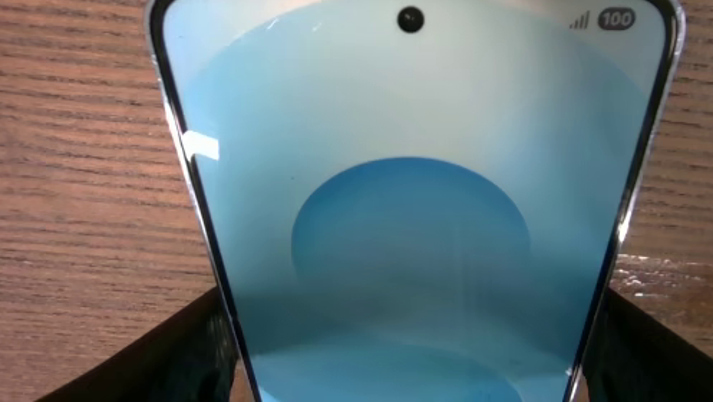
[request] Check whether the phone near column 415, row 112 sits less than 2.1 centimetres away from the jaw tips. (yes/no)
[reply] no
